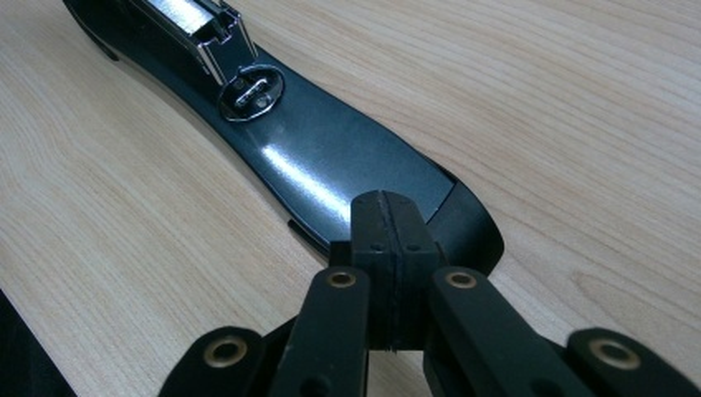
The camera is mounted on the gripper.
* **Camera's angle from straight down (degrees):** 24
